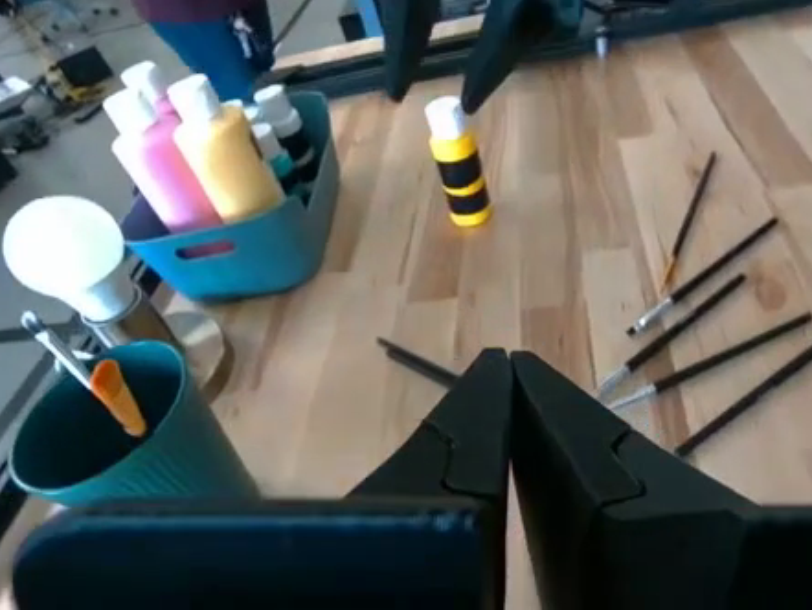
Q: do i go right to grab the grey-blue bin at pixel (272, 243)?
A: no
Q: How far ahead of the fingertips, in the direction they point, is the orange-bristled brush at pixel (109, 386)?
A: 7.9 cm
Q: Would moving the gripper 58 cm in its pointing direction leave it still before the yellow bottle at pixel (215, 138)?
A: no
Q: How far is the grey-blue bin at pixel (272, 243) from where the picture was taken?
A: 43.3 cm
Q: The yellow bottle at pixel (215, 138), left or right of the fingertips, and how much?
A: 17.2 cm to the left
